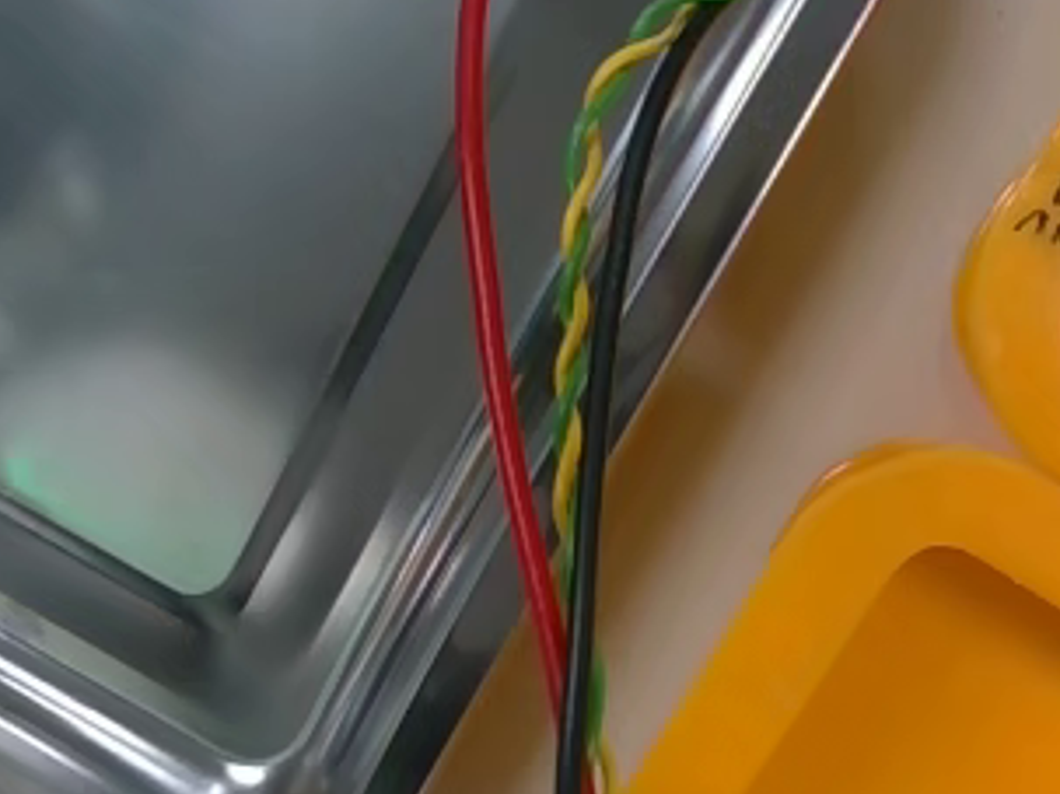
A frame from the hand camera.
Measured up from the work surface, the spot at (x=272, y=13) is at 0.0 cm.
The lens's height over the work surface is 26.8 cm.
